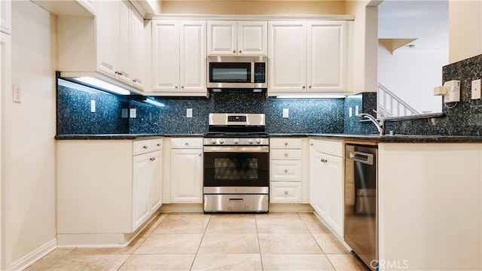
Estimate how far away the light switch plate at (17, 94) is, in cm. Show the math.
Endpoints: (17, 84), (17, 103)
Actual span ≈ 11.6 cm
Apparent span = 103 - 84 = 19 px
Focal length ≈ 270 px
Distance from the camera = focal length * actual span / apparent span = 270 * 11.6 / 19 = 164.8 cm
